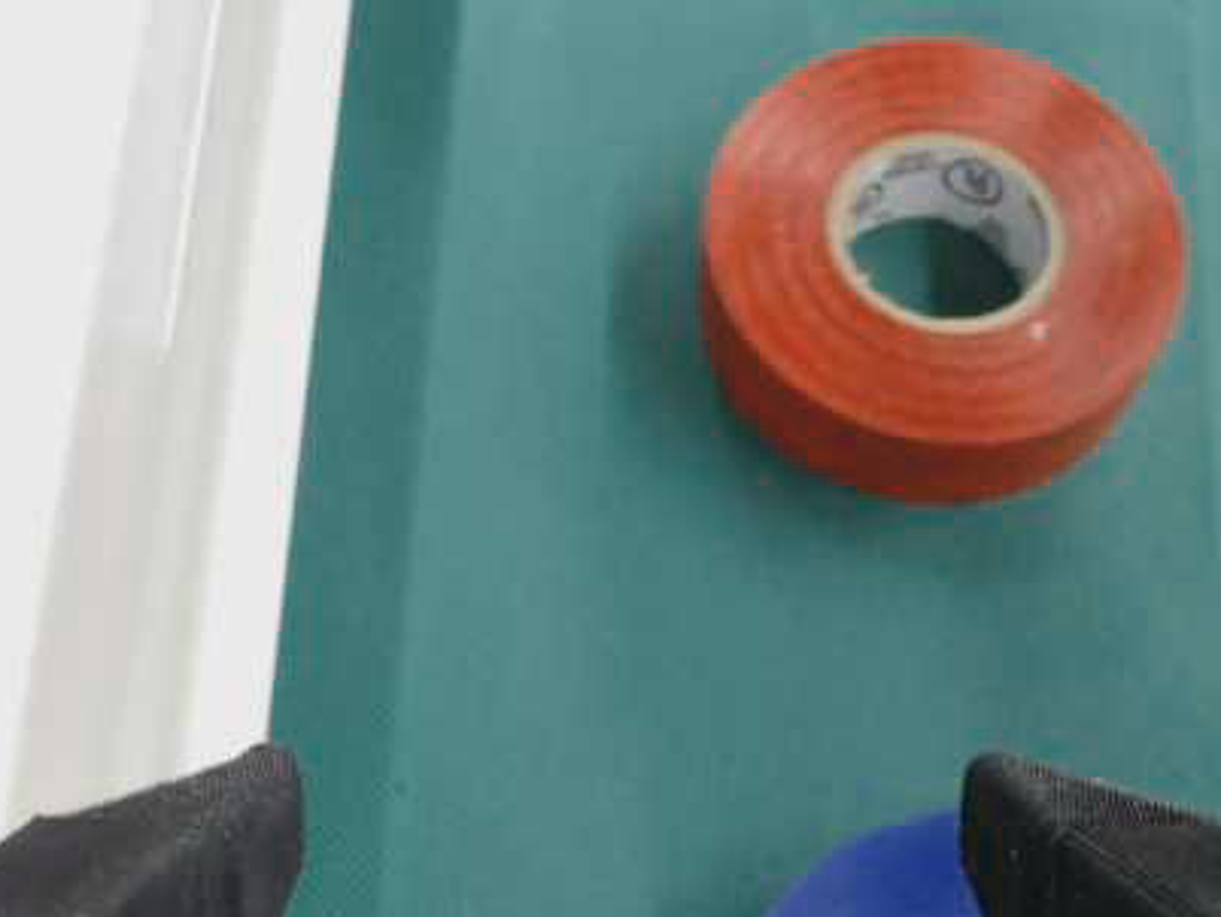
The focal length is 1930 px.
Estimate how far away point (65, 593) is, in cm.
28.4
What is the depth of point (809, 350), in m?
0.285
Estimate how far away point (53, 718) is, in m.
0.277
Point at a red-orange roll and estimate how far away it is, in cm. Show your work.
Position in the image: (912, 408)
Edge pixels: (703, 271), (1183, 271)
Size in pixels = 1183 - 703 = 480 px
Actual size ~ 7.3 cm
Distance = focal length * actual size / size in pixels = 1930 * 7.3 / 480 = 29.4 cm
